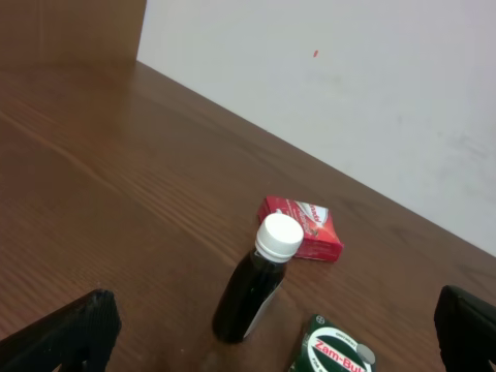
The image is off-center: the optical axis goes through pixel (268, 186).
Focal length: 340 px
Input: In the camera's frame, with x right, y down, z forward, what is the (x, y, z) position of the dark bottle in centimetres?
Output: -0.7, 5.9, 22.8
